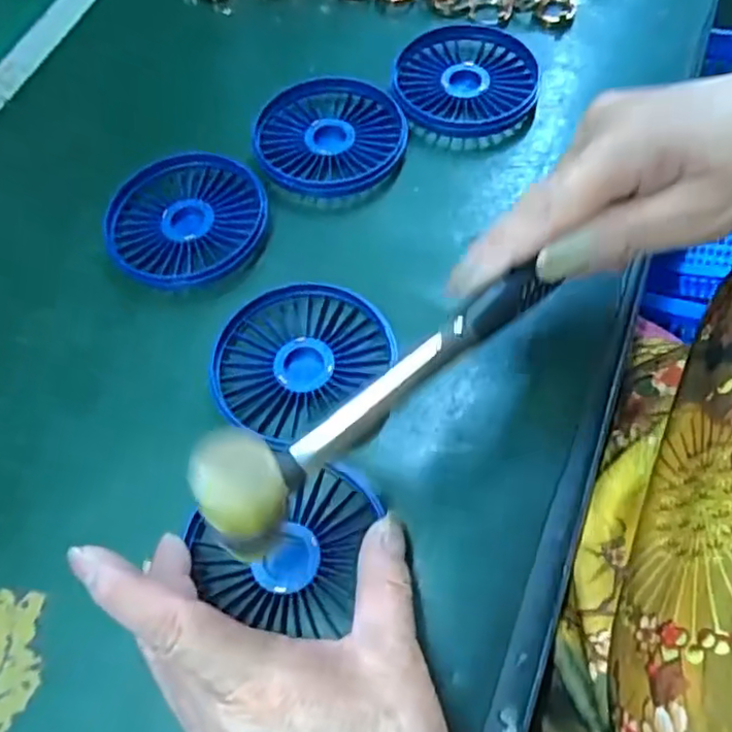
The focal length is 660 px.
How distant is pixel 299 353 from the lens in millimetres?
319

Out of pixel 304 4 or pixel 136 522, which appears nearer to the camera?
pixel 136 522

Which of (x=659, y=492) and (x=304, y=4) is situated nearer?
(x=659, y=492)

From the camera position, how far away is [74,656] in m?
0.272

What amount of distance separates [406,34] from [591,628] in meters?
0.368

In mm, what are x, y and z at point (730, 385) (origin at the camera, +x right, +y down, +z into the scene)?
(124, 6, 222)

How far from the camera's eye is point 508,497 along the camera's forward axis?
296 millimetres

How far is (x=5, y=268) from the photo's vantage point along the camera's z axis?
1.188ft

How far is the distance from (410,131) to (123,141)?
18.3 centimetres

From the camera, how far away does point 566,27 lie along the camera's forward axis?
1.367 ft

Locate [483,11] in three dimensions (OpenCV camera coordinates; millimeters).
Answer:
(76, -231, 427)

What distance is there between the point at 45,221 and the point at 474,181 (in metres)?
0.248

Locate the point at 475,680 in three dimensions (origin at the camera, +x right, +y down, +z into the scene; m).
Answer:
(0.044, 0.125, 0.260)

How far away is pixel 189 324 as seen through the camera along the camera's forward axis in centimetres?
33.2

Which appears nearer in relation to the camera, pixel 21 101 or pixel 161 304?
pixel 161 304

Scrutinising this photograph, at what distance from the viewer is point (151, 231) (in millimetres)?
358

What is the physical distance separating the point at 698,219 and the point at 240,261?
215mm

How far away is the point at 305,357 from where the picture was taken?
0.319 metres

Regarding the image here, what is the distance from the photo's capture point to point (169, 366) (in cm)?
32.4

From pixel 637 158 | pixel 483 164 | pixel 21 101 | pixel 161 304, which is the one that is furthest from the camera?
pixel 21 101

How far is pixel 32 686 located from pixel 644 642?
236mm

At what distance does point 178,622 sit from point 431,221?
0.788ft

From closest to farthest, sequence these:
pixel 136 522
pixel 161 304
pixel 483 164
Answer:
pixel 136 522
pixel 161 304
pixel 483 164
